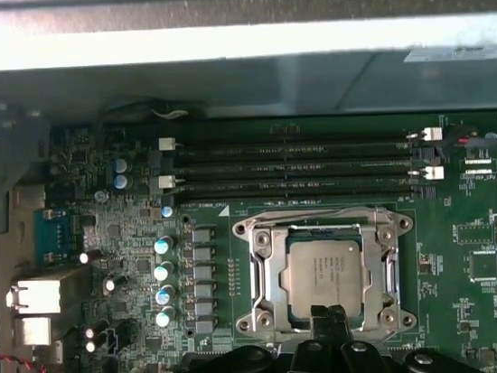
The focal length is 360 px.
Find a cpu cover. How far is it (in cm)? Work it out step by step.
Location: (266, 275)
Edge pixels: (250, 279), (399, 272)
Size in the image = sqrt((399 - 250)^2 + (279 - 272)^2) = 149 px
Real size ≈ 8.3 cm
Distance from the camera = focal length * real size / size in the image = 360 * 8.3 / 149 = 20.1 cm
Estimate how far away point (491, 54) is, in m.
0.104
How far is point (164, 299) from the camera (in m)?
0.201
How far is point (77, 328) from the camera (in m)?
0.207
